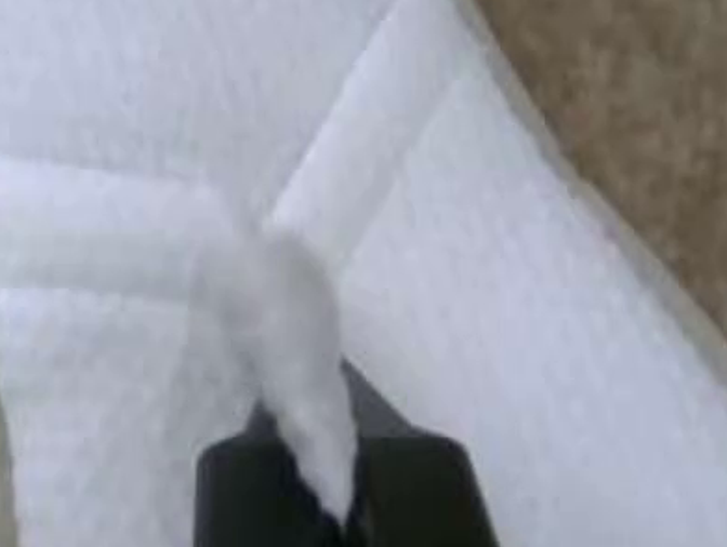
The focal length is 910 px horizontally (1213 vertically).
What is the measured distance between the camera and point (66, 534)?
13.1 centimetres

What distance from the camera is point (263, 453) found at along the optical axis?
116 millimetres

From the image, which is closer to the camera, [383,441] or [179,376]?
[383,441]

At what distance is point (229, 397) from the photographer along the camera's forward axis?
142 mm

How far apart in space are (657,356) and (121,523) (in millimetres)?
88

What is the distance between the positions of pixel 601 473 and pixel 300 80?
0.237ft

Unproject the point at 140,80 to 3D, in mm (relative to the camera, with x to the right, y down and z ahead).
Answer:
(-40, -26, 160)

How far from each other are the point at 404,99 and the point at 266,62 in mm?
25

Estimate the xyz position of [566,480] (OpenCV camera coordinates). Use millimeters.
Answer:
(31, 25, 143)

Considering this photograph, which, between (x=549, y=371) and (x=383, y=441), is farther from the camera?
(x=549, y=371)

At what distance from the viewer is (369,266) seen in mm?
154

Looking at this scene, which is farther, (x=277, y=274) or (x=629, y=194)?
(x=629, y=194)

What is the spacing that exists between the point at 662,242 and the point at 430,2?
52mm

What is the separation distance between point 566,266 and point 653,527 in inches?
1.36

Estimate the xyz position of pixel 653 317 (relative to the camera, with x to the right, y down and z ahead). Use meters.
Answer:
(0.046, 0.006, 0.153)

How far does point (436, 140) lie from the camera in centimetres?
16.2

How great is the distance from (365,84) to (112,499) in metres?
0.07

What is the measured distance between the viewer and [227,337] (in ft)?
0.47

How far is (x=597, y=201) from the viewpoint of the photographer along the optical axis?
0.527ft

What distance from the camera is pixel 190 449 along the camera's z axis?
13.9 centimetres

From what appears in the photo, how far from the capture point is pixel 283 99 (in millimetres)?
162
